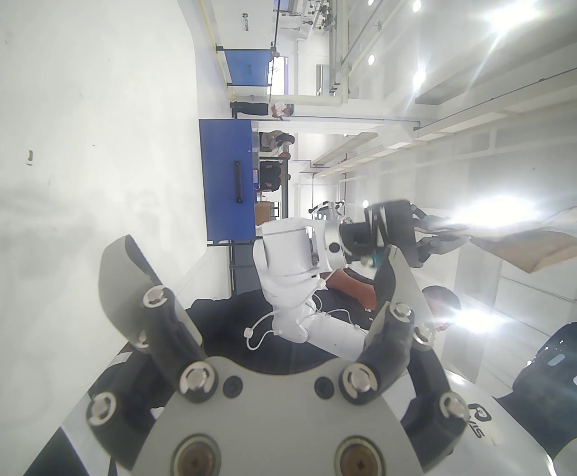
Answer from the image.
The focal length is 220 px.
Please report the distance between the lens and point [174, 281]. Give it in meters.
approximately 0.41 meters

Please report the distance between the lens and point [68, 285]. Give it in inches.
approximately 7 inches

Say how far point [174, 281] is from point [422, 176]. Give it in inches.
approximately 250 inches

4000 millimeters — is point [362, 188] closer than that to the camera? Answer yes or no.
no

